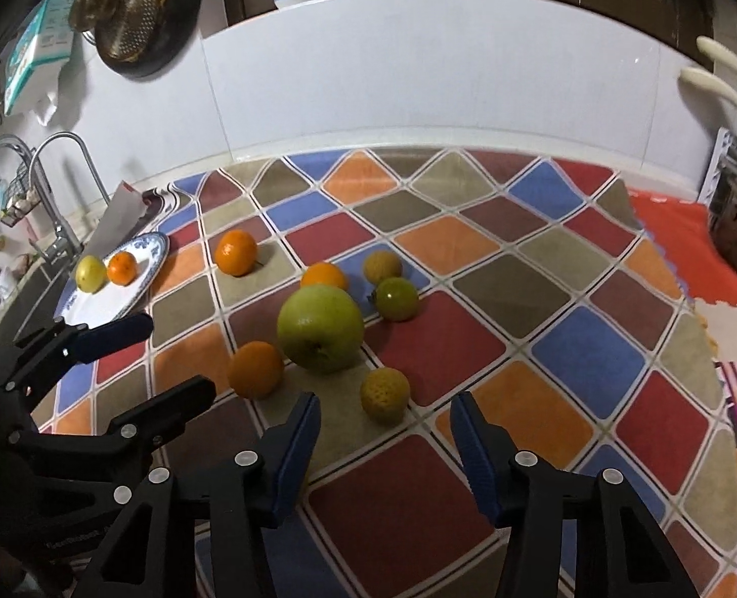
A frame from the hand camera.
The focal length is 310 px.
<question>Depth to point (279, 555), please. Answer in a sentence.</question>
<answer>From the viewpoint of this photo, point (279, 555) is 0.109 m away.</answer>
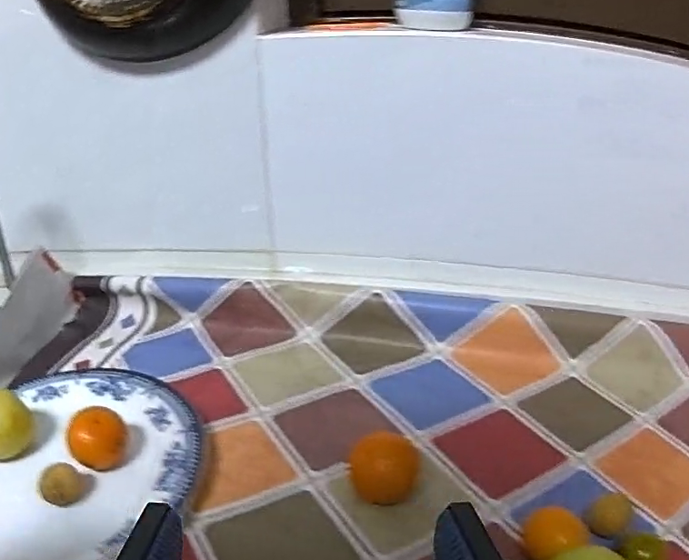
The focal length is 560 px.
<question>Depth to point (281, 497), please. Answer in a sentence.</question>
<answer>From the viewpoint of this photo, point (281, 497) is 0.303 m away.</answer>
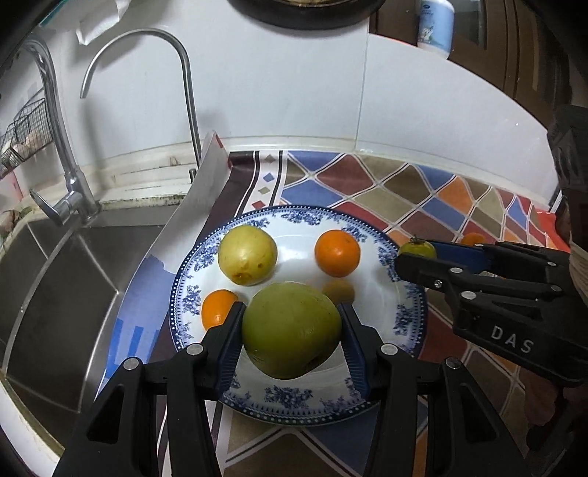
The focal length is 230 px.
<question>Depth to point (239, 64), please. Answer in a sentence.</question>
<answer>From the viewpoint of this photo, point (239, 64) is 0.235 m away.</answer>
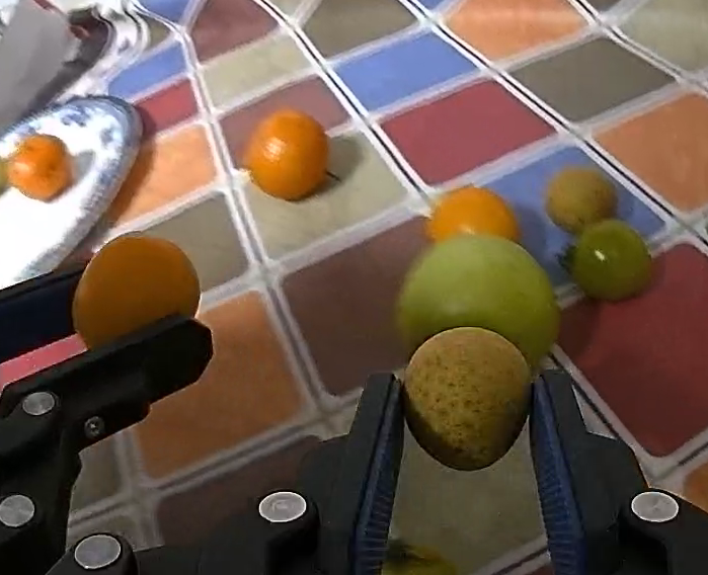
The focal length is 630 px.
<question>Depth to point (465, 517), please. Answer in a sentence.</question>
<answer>From the viewpoint of this photo, point (465, 517) is 0.176 m away.</answer>
